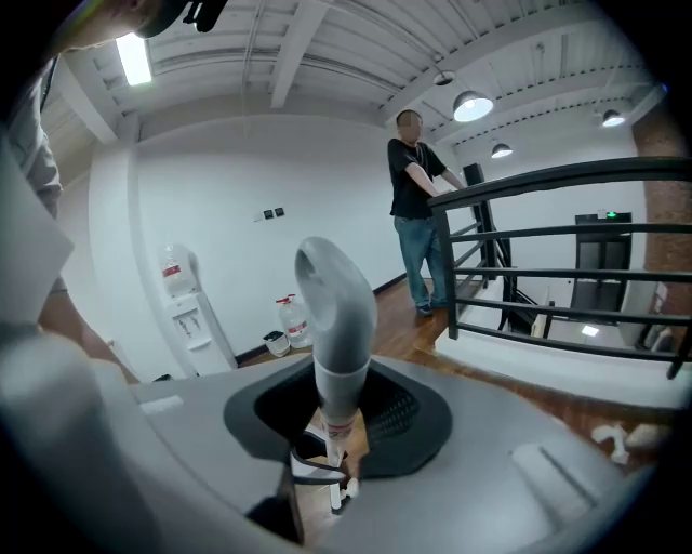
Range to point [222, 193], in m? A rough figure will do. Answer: In this image, the depth of point [222, 193] is roughly 1.32 m.
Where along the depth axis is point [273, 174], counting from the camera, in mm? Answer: Measured from the camera, point [273, 174] is 1549 mm away.
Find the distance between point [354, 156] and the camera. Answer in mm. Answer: Relative to the camera, point [354, 156] sits at a depth of 2018 mm.
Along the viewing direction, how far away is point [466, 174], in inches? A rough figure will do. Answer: The distance from the camera to point [466, 174] is 50 in.
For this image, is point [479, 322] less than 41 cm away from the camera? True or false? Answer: False
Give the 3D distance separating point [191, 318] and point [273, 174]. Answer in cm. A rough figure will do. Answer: Point [191, 318] and point [273, 174] sit about 160 cm from each other.
